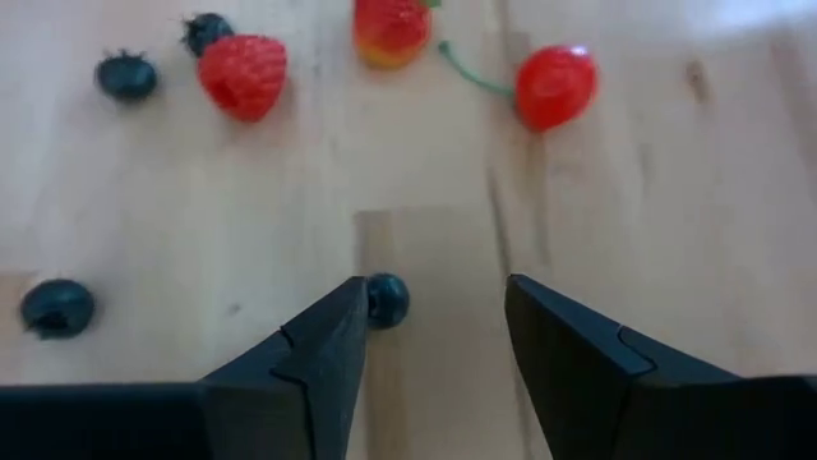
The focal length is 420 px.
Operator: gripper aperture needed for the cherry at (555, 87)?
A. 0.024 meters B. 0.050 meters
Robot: A
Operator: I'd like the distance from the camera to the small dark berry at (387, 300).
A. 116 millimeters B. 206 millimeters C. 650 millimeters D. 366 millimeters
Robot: A
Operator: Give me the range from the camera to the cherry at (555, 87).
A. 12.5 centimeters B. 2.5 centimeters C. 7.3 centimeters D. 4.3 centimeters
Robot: A
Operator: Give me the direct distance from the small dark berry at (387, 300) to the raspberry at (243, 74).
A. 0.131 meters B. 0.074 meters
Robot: B
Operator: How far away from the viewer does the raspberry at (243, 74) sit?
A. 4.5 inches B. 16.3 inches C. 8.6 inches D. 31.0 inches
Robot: A
